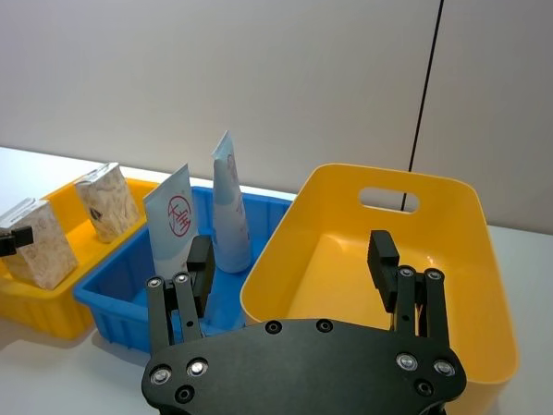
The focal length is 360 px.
distant one of the basket at 470,301, pixel 144,274 = pixel 144,274
pixel 63,376 range from camera (millimetres) = 342
pixel 304,377 camera distance (millimetres) = 105
pixel 268,234 camera range (millimetres) = 500
